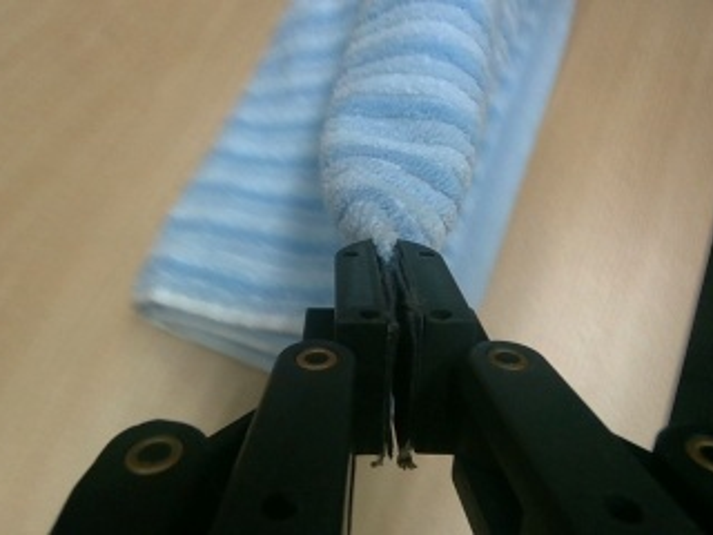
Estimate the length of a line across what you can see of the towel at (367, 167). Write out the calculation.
Actual size ≈ 13.7 cm
Opposite edges: (228, 121), (509, 215)
Size in pixels = √((509 - 228)² + (215 - 121)²) = 296 px
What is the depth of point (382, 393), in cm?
8.5
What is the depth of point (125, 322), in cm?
19.9
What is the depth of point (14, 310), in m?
0.204
